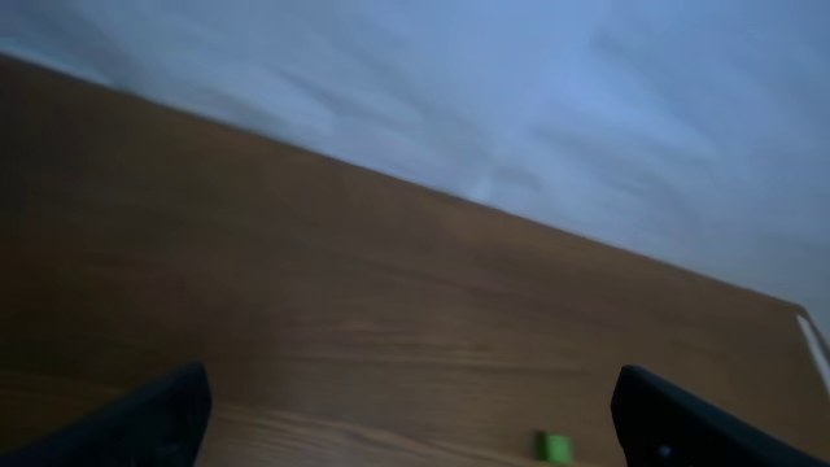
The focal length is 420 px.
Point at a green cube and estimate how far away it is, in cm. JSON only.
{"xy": [555, 446], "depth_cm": 47.5}
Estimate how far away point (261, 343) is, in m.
0.454
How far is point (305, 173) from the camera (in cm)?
62.8
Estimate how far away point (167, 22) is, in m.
0.525
